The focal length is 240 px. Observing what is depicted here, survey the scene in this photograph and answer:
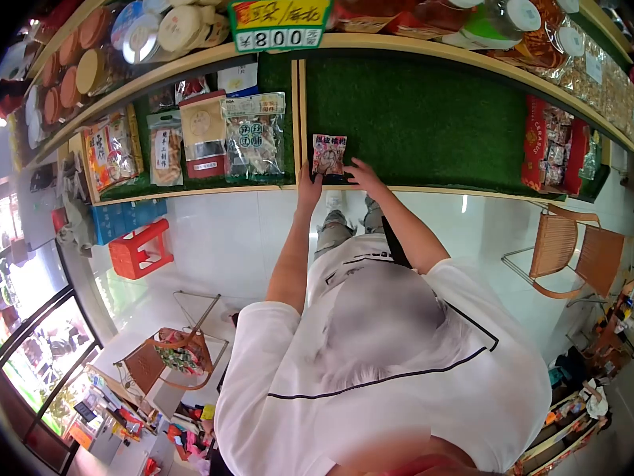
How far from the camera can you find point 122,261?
4.200 feet

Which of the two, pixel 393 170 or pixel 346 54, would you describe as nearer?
pixel 346 54

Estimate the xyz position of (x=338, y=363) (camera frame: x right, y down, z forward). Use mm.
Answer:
(23, 142, 248)

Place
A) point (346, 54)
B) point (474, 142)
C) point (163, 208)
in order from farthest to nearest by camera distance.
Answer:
point (163, 208) > point (474, 142) > point (346, 54)

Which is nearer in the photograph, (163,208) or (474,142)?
(474,142)

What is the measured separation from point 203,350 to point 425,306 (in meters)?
1.669

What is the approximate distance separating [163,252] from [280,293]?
1.653 metres

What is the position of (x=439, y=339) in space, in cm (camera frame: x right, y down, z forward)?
(13.2, 11.2, 22.6)

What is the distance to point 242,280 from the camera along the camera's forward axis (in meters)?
1.842

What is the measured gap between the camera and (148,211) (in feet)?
4.283

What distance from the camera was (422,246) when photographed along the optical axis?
426mm

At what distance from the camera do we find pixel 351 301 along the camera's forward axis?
0.370 metres

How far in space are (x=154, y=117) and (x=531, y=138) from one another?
4.680 ft

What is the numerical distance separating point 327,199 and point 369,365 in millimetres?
1215

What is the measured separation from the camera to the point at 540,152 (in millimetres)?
544

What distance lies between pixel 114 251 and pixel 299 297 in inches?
66.73

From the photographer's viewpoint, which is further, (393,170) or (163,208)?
(163,208)

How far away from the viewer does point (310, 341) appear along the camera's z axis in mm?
308

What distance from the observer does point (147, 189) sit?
859 millimetres

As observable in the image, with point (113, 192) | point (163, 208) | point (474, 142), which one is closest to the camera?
point (474, 142)

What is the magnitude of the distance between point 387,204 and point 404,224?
0.080 meters

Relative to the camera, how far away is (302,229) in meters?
0.553

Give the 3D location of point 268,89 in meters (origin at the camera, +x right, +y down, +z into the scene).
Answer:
(-0.164, -0.483, 0.676)
